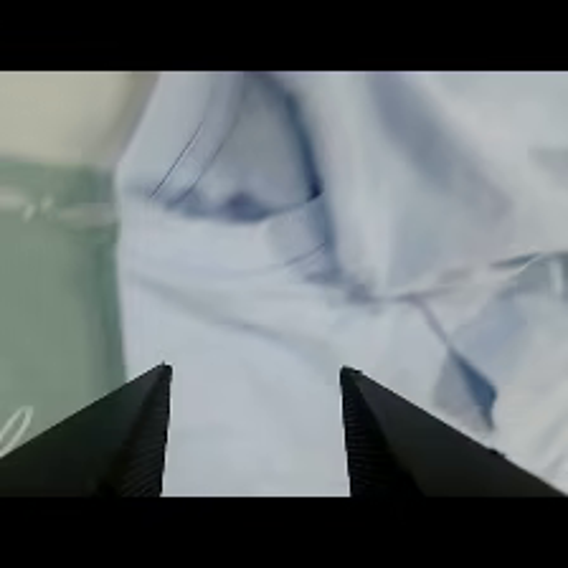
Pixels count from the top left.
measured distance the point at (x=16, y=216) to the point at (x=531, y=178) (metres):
0.26
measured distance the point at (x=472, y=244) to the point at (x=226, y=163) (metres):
0.15
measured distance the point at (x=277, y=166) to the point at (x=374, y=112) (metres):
0.05
